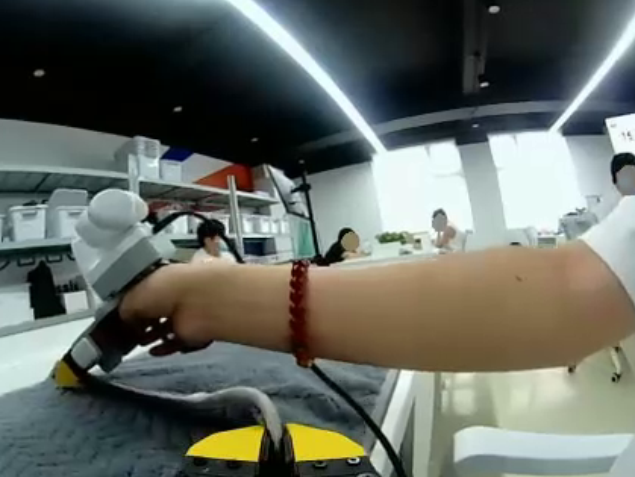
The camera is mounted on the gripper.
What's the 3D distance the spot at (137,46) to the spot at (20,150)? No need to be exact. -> 1.4 m.
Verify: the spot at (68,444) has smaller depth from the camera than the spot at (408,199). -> Yes.
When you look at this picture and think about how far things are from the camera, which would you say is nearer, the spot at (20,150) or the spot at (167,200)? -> The spot at (20,150).
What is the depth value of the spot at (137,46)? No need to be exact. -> 2.0 m.
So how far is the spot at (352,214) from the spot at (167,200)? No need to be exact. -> 3.2 m.
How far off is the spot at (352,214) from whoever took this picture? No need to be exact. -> 5.5 m.
